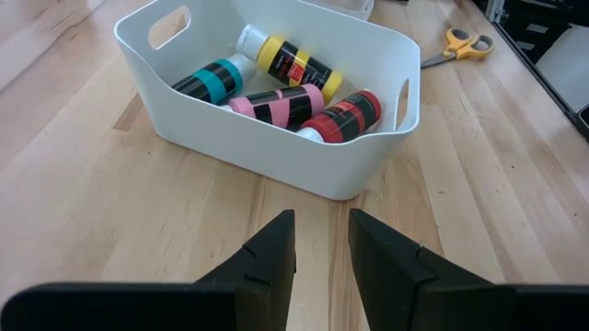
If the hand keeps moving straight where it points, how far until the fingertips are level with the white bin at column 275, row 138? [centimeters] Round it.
About 9 cm.
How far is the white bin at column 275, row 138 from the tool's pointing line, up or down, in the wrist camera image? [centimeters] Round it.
1 cm up.
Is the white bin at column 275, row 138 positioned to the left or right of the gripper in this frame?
Left.
